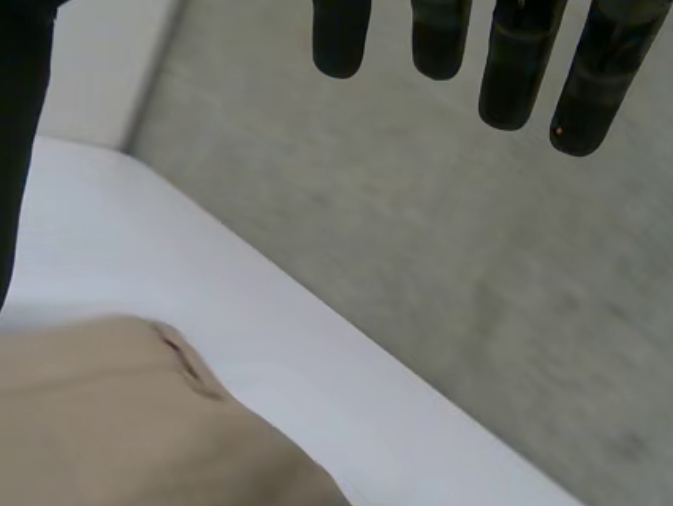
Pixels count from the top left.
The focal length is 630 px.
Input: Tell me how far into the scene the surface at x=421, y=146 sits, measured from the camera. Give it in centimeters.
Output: 68.6 centimeters.
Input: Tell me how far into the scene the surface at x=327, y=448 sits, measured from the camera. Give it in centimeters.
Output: 49.2 centimeters.
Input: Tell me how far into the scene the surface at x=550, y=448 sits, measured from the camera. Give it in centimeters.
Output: 59.4 centimeters.
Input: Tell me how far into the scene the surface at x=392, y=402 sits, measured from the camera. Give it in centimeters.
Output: 59.2 centimeters.
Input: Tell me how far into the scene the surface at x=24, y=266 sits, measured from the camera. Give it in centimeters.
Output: 54.9 centimeters.
